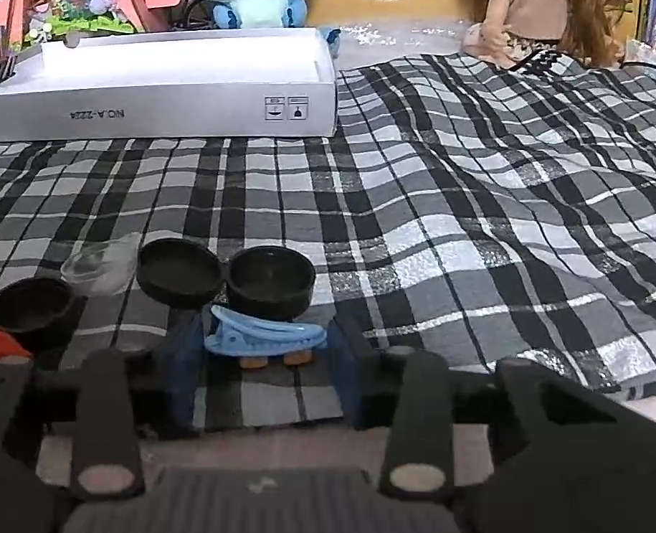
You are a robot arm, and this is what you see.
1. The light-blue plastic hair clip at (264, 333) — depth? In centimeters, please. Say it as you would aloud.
sixteen centimetres
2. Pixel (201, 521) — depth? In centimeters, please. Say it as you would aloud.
five centimetres
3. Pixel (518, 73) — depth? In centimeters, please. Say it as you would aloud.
forty-seven centimetres
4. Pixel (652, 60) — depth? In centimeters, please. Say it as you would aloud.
fifty-five centimetres
